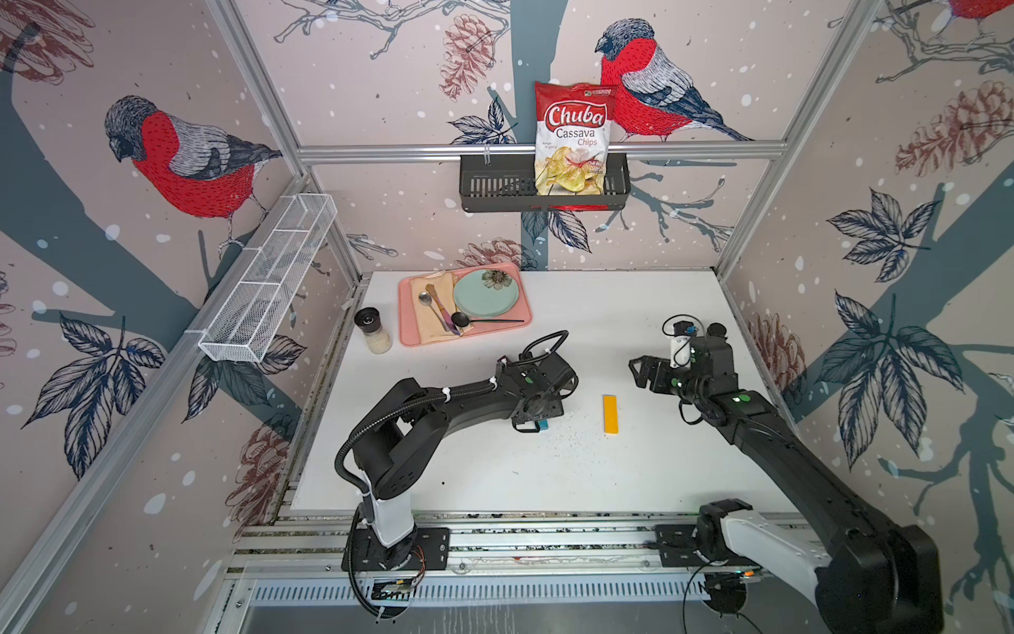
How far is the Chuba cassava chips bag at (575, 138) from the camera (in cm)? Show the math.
True span ≈ 24.0 cm
Edge pixels: (575, 81), (575, 194)
Span in pixels = 194 − 81 = 113 px
Focal length ≈ 380 px
Distance = focal length × true span / span in pixels = 380 × 24.0 / 113 = 80.7 cm
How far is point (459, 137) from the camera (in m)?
0.949
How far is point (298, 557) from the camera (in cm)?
74.5
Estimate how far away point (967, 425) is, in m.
0.597
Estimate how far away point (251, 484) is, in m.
0.798
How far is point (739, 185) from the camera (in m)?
1.044
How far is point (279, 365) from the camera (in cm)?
90.2
